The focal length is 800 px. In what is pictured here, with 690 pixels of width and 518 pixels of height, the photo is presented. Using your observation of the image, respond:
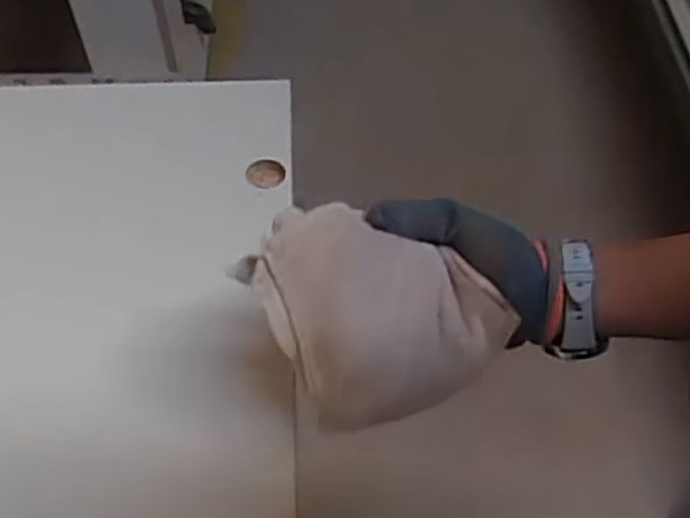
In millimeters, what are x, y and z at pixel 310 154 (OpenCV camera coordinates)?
(-80, -241, 1875)

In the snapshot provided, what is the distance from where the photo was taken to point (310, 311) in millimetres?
433

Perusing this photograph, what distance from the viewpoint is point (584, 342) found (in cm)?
48.6

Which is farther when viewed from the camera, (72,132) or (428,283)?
(72,132)

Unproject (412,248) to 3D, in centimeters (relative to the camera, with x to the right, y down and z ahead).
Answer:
(4.3, -0.6, 49.9)

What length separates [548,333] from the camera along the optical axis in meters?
0.489

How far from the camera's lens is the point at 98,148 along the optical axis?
76.4 cm

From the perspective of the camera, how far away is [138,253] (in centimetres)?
76.2

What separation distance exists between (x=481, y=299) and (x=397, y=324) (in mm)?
53

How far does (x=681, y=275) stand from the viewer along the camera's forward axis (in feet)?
1.557

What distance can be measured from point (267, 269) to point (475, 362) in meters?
0.136

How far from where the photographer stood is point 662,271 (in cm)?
47.9

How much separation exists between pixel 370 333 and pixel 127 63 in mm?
1436

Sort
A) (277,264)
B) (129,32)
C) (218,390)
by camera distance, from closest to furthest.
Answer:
(277,264), (218,390), (129,32)

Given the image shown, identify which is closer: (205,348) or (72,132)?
(205,348)

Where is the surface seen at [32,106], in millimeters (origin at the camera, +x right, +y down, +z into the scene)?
(-285, -138, 750)

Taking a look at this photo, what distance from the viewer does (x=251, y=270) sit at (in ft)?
1.407

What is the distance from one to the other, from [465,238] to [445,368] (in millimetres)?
83

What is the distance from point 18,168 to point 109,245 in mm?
105

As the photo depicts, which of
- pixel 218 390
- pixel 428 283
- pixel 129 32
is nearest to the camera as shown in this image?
pixel 428 283

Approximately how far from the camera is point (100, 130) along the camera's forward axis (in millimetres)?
761

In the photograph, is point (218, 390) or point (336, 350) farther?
point (218, 390)
